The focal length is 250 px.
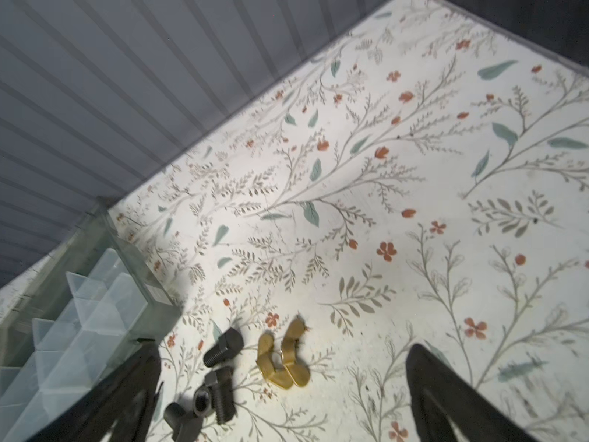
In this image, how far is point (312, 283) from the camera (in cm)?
25.1

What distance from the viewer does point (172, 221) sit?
1.287 feet

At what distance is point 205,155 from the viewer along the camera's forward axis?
426mm

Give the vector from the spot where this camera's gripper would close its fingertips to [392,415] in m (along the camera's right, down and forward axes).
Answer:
(0.074, 0.081, 0.088)

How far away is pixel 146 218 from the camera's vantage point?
1.403 feet

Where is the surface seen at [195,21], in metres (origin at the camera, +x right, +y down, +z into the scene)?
(-0.142, -0.266, 0.344)

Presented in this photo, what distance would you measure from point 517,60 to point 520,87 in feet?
0.11

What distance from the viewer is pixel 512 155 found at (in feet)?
0.72

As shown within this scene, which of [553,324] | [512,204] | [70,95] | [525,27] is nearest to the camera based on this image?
[553,324]

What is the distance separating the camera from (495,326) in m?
0.18

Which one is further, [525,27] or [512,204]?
[525,27]

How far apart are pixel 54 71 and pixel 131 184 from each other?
0.21 meters

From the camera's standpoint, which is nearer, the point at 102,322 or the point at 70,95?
the point at 102,322

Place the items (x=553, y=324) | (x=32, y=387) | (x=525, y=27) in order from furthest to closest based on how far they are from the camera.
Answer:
(x=32, y=387)
(x=525, y=27)
(x=553, y=324)

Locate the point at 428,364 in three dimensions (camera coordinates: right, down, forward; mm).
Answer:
(44, 44, 84)

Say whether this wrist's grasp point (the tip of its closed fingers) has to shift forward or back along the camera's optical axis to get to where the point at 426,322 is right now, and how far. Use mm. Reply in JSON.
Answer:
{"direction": "forward", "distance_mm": 101}

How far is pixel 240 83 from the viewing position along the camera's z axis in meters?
0.42

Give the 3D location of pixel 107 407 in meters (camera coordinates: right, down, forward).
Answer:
(-0.051, 0.048, 0.067)

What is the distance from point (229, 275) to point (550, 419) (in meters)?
0.28

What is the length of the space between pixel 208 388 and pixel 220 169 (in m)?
0.28

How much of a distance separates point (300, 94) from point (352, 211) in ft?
0.71

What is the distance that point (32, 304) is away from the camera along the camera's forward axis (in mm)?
466

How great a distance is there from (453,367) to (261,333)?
163mm

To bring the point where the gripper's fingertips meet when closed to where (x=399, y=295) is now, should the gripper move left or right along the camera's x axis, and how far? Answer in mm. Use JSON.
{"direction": "right", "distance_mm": 91}

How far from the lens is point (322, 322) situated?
0.758ft

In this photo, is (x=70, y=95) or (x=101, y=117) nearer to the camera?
(x=70, y=95)

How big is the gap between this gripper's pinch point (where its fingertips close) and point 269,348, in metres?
0.16
